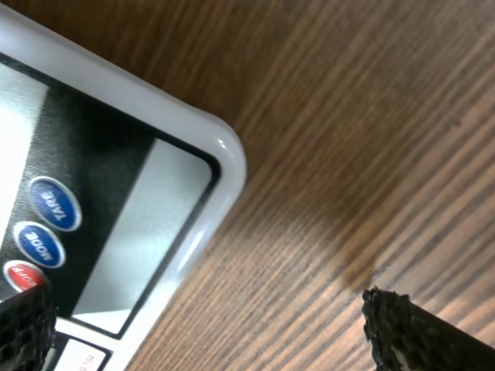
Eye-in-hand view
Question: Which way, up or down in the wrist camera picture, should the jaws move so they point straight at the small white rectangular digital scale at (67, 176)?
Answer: up

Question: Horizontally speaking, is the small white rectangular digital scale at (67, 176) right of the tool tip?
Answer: no

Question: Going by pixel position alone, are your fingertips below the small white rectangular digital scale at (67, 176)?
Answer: yes

